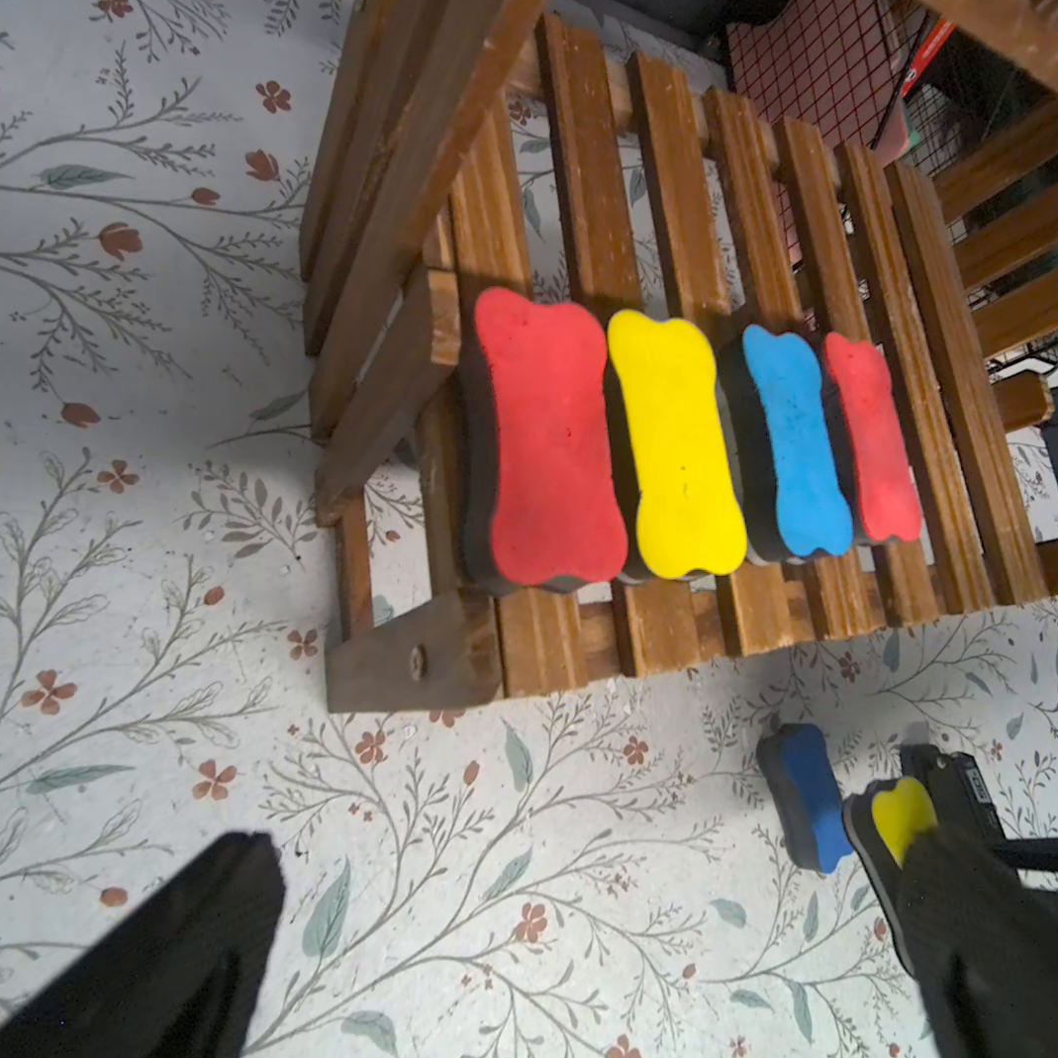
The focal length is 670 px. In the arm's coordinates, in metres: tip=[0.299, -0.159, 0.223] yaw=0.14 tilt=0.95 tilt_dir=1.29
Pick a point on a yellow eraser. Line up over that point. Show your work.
Yellow eraser: at (690, 526)
Going straight down, the gripper lands at: (320, 799)
Error right in the picture ≈ 0.056 m
Error up in the picture ≈ 0.068 m
Picture right, in the arm's axes = (cos(yaw), sin(yaw)) = (cos(0.14), sin(0.14)) = (0.990, 0.140)
Picture up, in the arm's axes = (-sin(yaw), cos(yaw)) = (-0.140, 0.990)
Move = error right * picture right + error up * picture up = 0.056 * (0.990, 0.140) + 0.068 * (-0.140, 0.990) = (0.046, 0.075) m
Target = tip + move = (0.299, -0.159) + (0.046, 0.075) = (0.345, -0.084) m
Distance to move = sqrt(0.046^2 + 0.075^2) = 0.088 m
Lined up before moving (within 0.02 m)? 0.088 >= 0.02, so no
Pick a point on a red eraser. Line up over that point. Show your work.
Red eraser: at (874, 464)
Going straight down, the gripper lands at: (320, 799)
Error right in the picture ≈ 0.132 m
Error up in the picture ≈ 0.098 m
Picture right, in the arm's axes = (cos(yaw), sin(yaw)) = (cos(0.14), sin(0.14)) = (0.990, 0.140)
Picture up, in the arm's axes = (-sin(yaw), cos(yaw)) = (-0.140, 0.990)
Move = error right * picture right + error up * picture up = 0.132 * (0.990, 0.140) + 0.098 * (-0.140, 0.990) = (0.117, 0.116) m
Target = tip + move = (0.299, -0.159) + (0.117, 0.116) = (0.416, -0.043) m
Distance to move = sqrt(0.117^2 + 0.116^2) = 0.165 m
Lined up before moving (within 0.02 m)? 0.165 >= 0.02, so no
